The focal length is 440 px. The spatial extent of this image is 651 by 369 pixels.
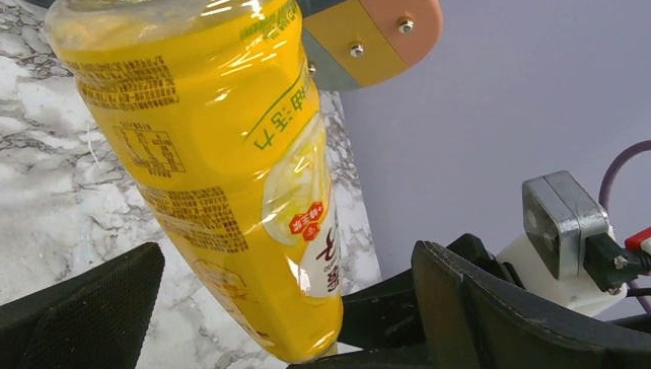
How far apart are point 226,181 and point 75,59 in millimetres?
47

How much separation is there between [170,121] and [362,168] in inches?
31.85

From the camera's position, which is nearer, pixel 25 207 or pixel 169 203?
pixel 169 203

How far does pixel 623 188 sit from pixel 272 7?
78.6cm

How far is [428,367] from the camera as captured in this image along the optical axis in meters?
0.21

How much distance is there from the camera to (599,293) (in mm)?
210

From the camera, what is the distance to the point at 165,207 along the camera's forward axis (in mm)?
131

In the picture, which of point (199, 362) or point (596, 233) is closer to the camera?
point (596, 233)

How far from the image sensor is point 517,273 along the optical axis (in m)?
0.24

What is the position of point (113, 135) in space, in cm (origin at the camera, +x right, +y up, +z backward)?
(-5.9, 1.4, -11.8)

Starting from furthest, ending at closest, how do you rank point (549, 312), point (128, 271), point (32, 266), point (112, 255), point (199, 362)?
1. point (199, 362)
2. point (112, 255)
3. point (32, 266)
4. point (128, 271)
5. point (549, 312)

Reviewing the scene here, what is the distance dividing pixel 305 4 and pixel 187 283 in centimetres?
30.9

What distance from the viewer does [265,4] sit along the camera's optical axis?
102 millimetres

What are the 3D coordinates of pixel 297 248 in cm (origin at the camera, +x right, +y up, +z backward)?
(-1.0, -2.2, -15.0)

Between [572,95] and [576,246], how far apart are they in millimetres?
642

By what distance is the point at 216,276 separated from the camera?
0.16 meters

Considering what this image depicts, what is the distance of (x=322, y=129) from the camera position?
0.469 ft

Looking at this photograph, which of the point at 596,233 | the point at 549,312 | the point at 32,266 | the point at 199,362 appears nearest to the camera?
the point at 549,312

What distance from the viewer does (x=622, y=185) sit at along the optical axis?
2.359ft

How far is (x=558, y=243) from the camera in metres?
0.21

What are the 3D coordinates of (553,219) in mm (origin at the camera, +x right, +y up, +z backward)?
(105, -16, -207)

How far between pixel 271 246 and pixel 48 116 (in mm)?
297

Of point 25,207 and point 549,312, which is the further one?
point 25,207
